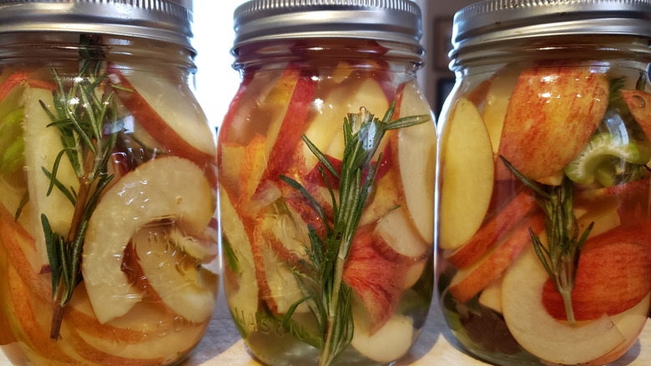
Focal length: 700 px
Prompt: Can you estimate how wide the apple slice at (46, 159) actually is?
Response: 16 millimeters.

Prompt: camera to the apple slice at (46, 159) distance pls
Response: 262 millimeters.

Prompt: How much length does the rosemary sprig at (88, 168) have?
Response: 103 millimeters.

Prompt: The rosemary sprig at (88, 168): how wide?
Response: 25 millimeters.

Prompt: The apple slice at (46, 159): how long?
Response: 65 millimeters.

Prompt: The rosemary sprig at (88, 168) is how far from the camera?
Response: 260 millimeters.

